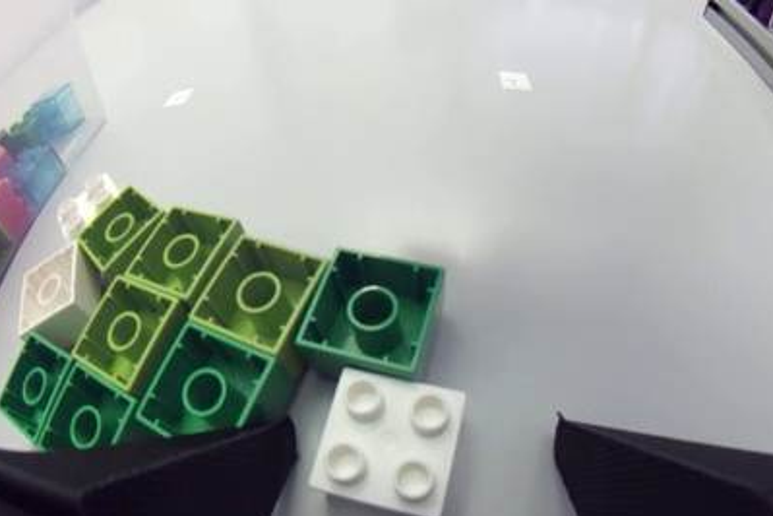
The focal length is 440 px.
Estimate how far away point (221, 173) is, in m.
0.17
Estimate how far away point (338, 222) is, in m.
0.16
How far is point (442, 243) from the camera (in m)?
0.15
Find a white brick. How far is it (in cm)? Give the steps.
Position in the image: (390, 445)
Edges: (325, 426), (453, 458)
Span in the image = √((453 - 325)² + (458 - 426)²) = 132 px
Actual span ≈ 3.1 cm
Distance = focal length · actual span / span in the image = 440 · 3.1 / 132 = 10.3 cm
